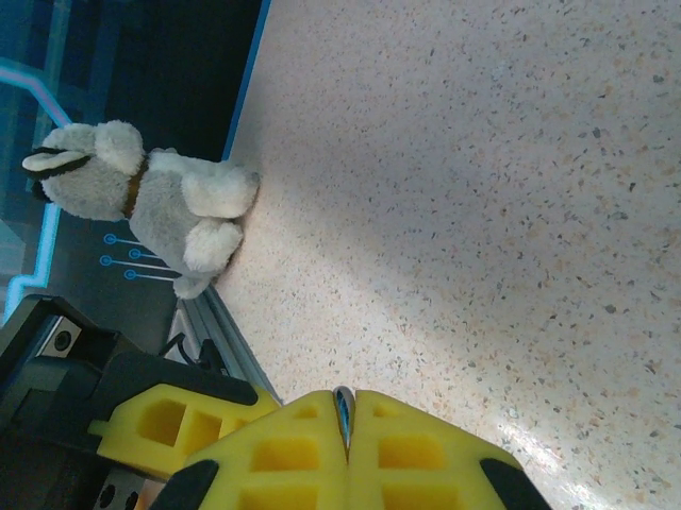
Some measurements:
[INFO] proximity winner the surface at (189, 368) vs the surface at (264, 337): surface at (189, 368)
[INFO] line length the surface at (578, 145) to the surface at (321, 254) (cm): 21.1
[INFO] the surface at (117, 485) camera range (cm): 13.2
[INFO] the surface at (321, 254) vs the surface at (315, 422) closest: surface at (315, 422)
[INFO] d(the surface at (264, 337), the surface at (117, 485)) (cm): 28.2
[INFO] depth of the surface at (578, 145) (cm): 18.1
